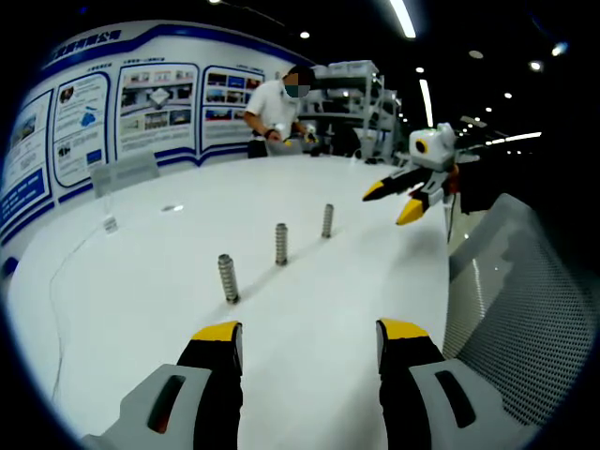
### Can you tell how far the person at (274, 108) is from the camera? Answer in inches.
48.7 inches.

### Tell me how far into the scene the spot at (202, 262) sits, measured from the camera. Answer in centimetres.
25.3 centimetres.

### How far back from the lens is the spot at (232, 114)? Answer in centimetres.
205.6 centimetres.

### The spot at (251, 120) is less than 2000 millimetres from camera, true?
Yep.

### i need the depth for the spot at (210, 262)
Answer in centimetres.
25.4 centimetres.

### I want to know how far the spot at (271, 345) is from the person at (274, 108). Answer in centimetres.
147.4 centimetres.

